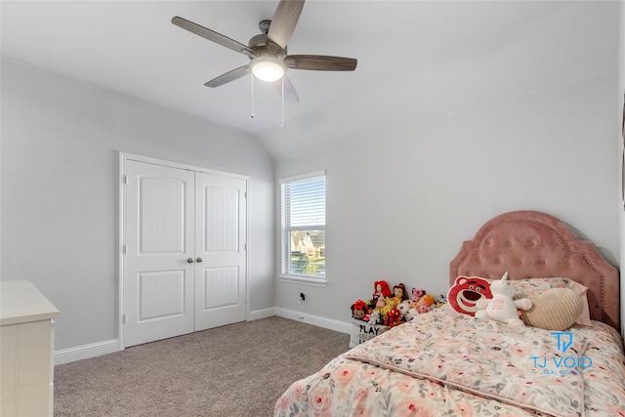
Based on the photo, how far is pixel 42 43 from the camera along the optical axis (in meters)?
2.64

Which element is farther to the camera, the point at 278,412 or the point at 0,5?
the point at 0,5

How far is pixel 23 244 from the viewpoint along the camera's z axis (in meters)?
2.89

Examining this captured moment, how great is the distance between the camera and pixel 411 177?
11.7 ft

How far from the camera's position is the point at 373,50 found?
2.68 metres

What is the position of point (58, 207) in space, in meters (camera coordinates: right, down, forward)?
(-2.40, -0.01, 3.09)

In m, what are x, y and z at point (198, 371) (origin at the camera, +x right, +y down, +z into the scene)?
(-1.00, 1.43, 2.88)

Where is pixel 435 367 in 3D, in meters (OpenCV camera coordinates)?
(0.53, 0.68, 1.41)

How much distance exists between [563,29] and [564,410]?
248cm

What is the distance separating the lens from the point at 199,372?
2854mm

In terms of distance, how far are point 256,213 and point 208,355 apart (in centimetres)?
212

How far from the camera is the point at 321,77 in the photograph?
3.14 metres

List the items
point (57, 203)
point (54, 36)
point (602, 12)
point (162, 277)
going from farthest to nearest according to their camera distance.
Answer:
point (162, 277), point (57, 203), point (54, 36), point (602, 12)

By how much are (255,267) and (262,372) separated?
2037 mm

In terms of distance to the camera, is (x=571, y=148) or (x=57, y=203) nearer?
(x=571, y=148)

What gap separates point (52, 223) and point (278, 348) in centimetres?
250

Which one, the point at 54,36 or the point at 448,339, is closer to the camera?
the point at 448,339

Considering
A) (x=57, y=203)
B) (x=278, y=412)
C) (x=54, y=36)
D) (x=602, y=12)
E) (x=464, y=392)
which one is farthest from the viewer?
(x=57, y=203)

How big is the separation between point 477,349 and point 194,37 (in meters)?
2.82

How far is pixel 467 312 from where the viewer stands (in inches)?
99.1

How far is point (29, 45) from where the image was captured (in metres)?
2.67

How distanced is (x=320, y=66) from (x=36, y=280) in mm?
3100

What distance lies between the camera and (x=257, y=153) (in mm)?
4895
